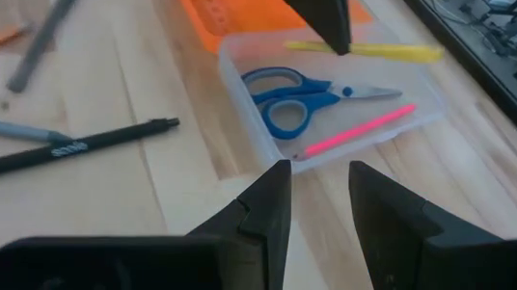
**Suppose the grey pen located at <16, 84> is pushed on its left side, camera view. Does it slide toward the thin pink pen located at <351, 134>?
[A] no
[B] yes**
[B]

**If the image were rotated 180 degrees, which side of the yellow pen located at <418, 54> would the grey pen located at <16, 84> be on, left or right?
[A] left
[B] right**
[B]

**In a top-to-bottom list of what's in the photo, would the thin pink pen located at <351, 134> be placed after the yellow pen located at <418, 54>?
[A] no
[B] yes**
[B]

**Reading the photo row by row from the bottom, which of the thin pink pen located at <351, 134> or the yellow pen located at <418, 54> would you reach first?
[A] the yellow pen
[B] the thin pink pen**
[B]

